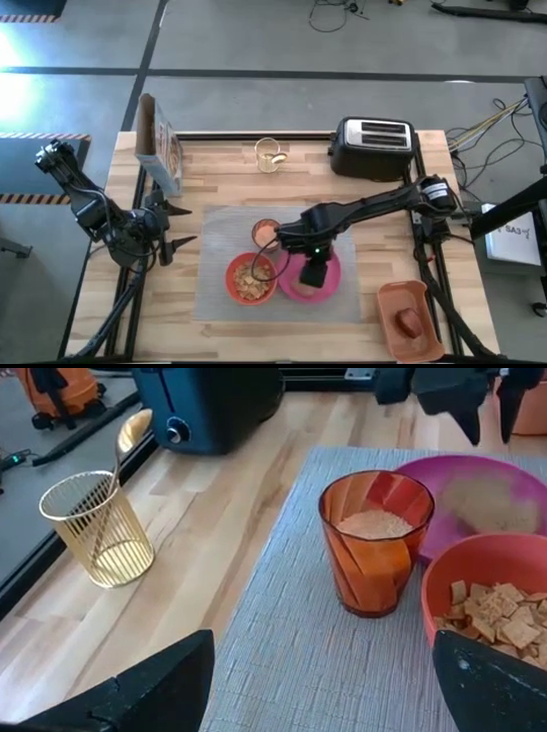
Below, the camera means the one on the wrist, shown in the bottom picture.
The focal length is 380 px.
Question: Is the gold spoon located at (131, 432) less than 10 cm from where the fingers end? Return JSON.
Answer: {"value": false}

